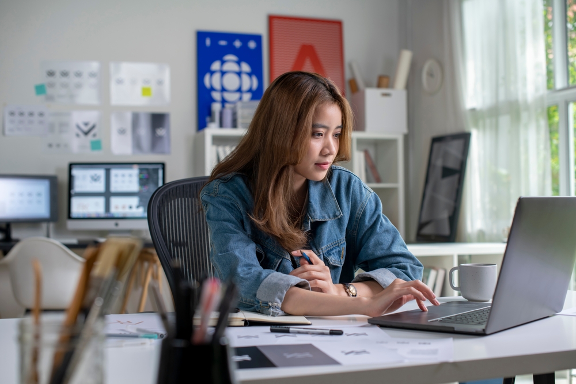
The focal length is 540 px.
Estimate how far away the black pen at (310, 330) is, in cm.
85.9
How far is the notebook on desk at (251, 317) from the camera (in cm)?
95.3
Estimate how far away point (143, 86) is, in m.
3.45
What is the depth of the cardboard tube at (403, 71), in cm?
361.7
